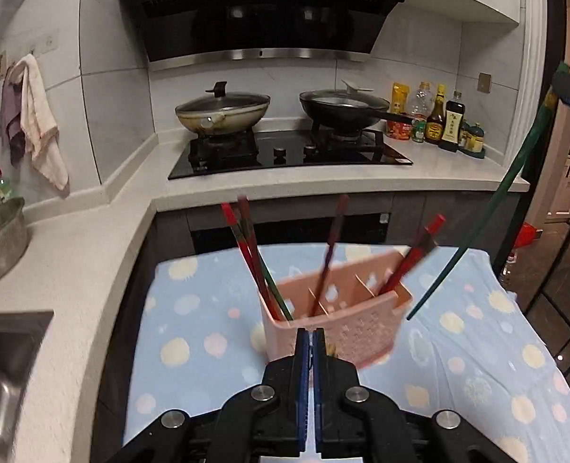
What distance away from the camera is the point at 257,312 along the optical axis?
1.482ft

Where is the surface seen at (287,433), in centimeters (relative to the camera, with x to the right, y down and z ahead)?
(-0.1, 5.2, 6.2)

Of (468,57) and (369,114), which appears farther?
(468,57)

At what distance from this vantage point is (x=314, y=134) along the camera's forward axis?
1089 mm

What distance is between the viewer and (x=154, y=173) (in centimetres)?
84.1

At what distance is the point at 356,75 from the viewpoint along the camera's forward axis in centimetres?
114.2

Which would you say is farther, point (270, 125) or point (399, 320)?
point (270, 125)

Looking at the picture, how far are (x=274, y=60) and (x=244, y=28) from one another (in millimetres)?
221

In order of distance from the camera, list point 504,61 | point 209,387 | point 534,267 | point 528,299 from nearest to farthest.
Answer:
point 209,387
point 504,61
point 528,299
point 534,267

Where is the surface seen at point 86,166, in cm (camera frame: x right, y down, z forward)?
(-52.1, -18.1, 62.1)

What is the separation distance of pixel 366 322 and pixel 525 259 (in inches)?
89.45

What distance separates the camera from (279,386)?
8.1cm

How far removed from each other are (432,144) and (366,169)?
22.29 inches

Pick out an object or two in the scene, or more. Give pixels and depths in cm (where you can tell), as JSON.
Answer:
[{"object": "chopstick", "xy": [478, 221]}, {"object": "blue dotted tablecloth", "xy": [476, 379], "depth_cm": 32.0}, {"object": "pink perforated utensil holder", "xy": [343, 313], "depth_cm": 27.0}]

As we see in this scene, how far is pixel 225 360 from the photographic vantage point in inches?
14.78

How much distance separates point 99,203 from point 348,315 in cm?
70.9

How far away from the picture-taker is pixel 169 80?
104.2cm

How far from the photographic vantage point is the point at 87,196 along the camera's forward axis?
65.2 cm
